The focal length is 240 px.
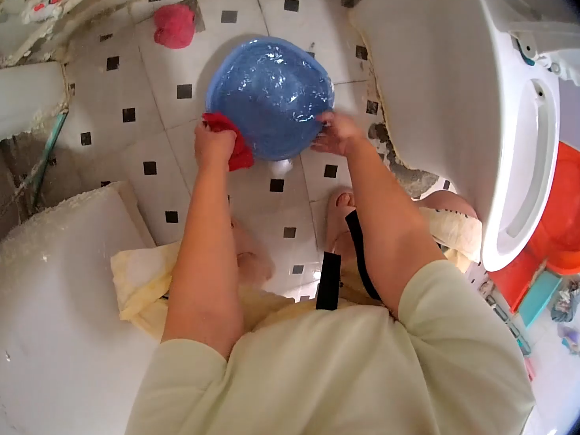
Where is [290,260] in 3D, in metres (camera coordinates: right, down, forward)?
(0.001, 0.134, 0.754)

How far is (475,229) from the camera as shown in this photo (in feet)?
0.912

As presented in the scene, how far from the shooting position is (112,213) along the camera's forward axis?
0.376 m

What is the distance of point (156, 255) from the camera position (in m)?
0.285

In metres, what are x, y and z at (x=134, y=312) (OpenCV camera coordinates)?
(-0.202, 0.128, 0.255)

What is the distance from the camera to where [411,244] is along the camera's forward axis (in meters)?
0.275

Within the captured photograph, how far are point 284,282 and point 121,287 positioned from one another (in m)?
0.577

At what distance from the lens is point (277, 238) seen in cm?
70.2

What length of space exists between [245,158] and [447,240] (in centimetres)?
36.9

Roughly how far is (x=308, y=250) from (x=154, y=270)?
0.536 meters

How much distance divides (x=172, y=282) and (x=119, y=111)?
0.475m

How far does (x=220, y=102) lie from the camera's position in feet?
1.430

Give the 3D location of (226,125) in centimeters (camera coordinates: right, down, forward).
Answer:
(-10.5, -15.8, 38.4)

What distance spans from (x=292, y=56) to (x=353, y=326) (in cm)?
47.6

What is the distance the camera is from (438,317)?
0.571 feet

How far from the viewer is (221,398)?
152 millimetres

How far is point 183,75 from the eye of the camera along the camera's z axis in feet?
1.485
